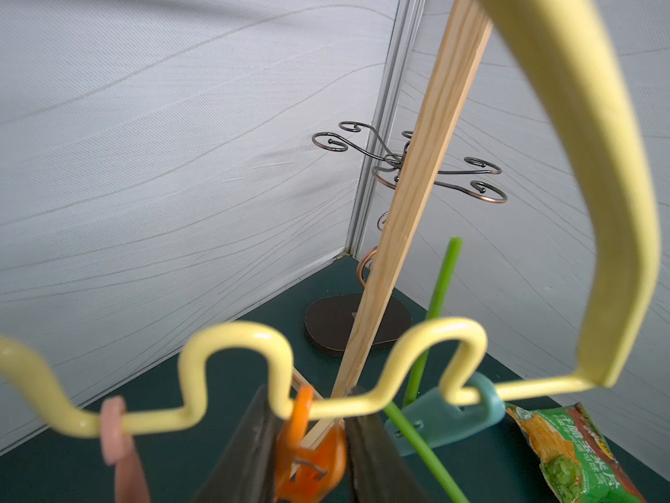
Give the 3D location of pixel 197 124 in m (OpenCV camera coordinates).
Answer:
(-0.165, -0.143, 0.321)

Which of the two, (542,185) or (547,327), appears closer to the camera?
(542,185)

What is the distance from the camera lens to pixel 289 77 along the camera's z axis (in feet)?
1.25

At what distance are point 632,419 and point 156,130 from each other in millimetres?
803

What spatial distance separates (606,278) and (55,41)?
0.36 meters

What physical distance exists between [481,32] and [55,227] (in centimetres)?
39.7

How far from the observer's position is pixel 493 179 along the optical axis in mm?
504

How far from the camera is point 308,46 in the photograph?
37.8cm

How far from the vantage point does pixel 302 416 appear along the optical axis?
0.267 ft

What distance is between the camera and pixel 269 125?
15.54 inches

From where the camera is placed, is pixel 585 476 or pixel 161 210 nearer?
pixel 161 210

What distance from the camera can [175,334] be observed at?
45.3cm

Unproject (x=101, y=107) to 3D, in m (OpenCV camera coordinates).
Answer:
(-0.224, -0.129, 0.248)

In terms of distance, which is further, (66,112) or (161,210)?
(161,210)

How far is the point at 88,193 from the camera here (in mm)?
273

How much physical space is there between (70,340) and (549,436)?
65.2 cm

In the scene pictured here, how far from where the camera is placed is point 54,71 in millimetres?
213
